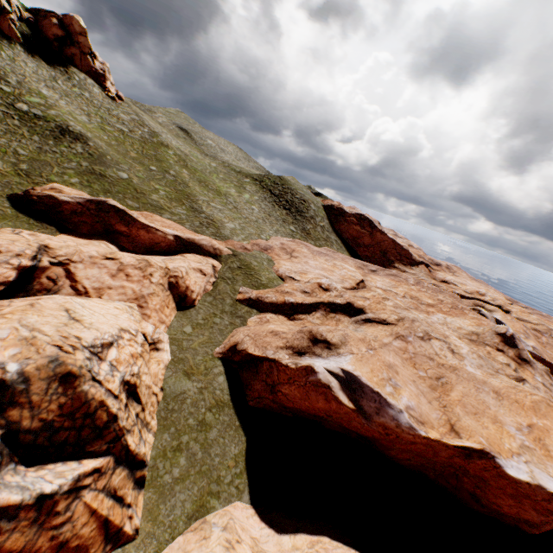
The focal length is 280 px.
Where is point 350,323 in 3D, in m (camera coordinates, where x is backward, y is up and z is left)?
(-27.20, -4.63, -7.27)

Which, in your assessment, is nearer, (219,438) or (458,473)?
(219,438)

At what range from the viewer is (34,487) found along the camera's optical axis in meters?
9.20

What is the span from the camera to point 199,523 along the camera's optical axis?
1328 cm

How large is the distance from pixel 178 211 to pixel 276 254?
536 inches

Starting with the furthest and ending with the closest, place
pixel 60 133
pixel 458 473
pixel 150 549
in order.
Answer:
pixel 60 133
pixel 458 473
pixel 150 549

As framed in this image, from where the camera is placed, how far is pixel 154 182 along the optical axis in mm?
36156

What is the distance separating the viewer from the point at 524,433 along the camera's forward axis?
19.0 metres

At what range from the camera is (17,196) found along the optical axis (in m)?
23.3

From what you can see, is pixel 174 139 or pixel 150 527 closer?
pixel 150 527

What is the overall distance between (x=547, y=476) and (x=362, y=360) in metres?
12.0

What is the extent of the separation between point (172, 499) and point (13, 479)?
723cm

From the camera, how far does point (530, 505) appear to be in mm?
16688

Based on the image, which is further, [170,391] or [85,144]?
[85,144]

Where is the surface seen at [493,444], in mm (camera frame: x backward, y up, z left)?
(-17250, -10485, -13557)

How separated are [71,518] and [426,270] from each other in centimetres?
6785

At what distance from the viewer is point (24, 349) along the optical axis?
10.7 m

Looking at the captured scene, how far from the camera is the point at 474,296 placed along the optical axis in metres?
53.5

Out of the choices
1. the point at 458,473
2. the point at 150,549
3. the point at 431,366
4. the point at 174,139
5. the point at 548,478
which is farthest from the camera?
the point at 174,139

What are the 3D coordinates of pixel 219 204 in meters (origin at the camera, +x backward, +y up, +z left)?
(-40.91, 10.67, 8.50)

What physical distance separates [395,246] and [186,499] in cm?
5825

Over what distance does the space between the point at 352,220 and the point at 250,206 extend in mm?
24770

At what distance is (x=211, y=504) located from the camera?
46.5 ft
